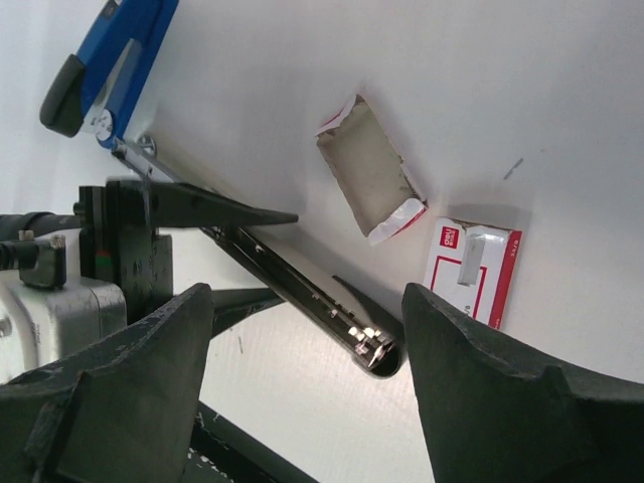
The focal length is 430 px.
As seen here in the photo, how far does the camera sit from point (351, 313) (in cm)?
23.5

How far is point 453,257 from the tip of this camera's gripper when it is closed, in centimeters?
10.4

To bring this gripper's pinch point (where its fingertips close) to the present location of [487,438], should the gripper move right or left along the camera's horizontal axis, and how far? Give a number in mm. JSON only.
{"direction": "right", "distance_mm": 36}

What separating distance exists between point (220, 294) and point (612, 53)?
0.221 meters

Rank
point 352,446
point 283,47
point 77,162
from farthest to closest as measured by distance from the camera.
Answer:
point 77,162
point 283,47
point 352,446

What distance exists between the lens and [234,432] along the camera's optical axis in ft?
1.064

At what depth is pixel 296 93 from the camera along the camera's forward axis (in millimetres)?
284

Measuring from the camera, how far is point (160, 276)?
0.237 m

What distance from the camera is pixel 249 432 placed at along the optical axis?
1.026 feet

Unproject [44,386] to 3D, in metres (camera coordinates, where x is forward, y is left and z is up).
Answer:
(0.064, 0.042, -0.022)

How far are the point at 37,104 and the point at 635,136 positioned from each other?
55.7cm

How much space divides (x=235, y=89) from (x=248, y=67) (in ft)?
0.057

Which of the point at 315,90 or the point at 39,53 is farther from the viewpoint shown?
the point at 39,53

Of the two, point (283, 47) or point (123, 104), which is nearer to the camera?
point (283, 47)

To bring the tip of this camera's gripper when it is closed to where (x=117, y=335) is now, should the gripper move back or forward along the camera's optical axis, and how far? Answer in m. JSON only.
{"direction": "back", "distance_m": 0.053}

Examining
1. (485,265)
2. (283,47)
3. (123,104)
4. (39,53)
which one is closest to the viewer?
(485,265)

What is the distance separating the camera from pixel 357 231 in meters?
0.262

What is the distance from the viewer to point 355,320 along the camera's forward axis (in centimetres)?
23.3

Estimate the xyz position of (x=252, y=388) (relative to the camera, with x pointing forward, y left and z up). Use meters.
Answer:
(0.310, 0.051, -0.106)

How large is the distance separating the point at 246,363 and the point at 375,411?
0.105 m

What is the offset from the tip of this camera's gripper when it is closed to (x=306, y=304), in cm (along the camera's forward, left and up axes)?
(9.6, 0.4, -1.8)

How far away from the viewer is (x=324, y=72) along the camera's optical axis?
0.893 feet

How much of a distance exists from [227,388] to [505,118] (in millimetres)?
259

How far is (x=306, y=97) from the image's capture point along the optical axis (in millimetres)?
280

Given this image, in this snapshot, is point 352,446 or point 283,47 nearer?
point 352,446

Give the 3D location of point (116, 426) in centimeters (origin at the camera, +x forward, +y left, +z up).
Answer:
(7.4, 3.6, -3.2)

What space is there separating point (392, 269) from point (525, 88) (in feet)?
0.374
